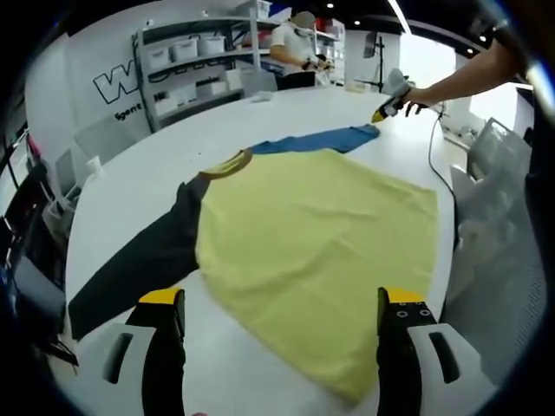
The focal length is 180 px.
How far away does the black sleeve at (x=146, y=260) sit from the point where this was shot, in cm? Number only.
20.7
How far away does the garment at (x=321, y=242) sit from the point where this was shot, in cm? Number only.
22.4
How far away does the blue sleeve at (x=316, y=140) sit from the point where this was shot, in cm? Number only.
44.6
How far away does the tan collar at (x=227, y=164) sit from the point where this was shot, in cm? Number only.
37.6
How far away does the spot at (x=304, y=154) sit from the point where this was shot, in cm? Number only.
38.9
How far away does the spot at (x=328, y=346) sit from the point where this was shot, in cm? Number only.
13.4
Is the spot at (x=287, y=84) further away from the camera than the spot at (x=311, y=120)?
Yes.
